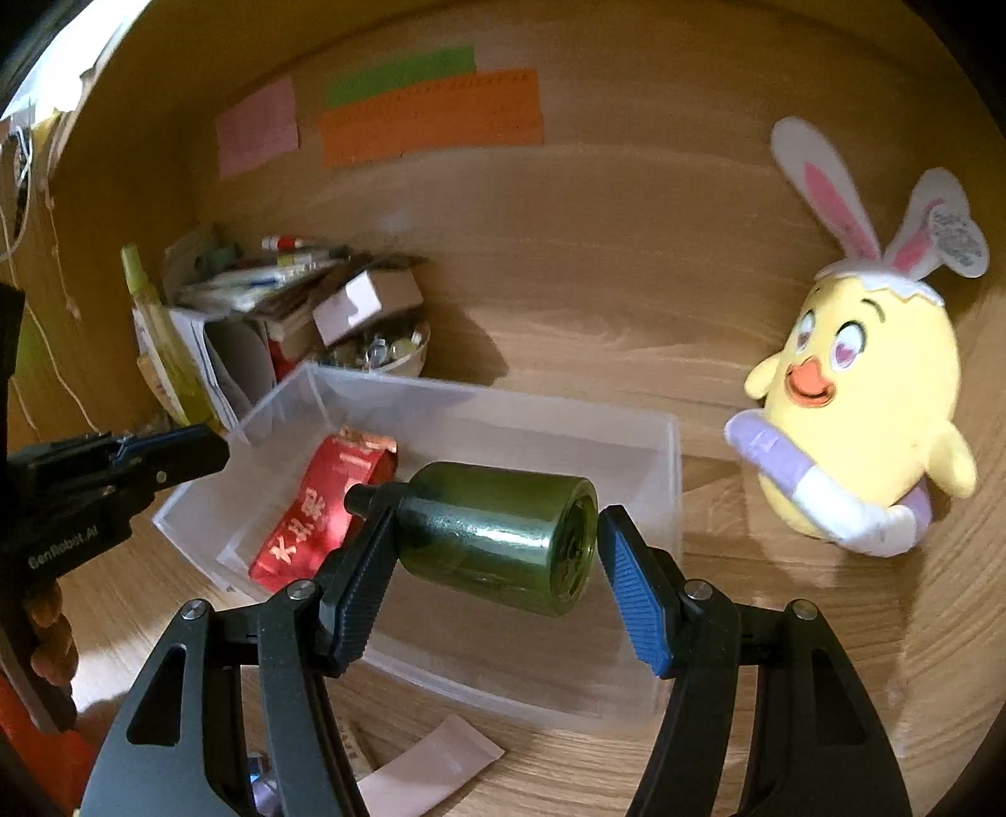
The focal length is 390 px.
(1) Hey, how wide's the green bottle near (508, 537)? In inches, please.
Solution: Maybe 1.5 in.
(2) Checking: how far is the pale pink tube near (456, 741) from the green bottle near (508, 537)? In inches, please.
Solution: Approximately 5.0 in.
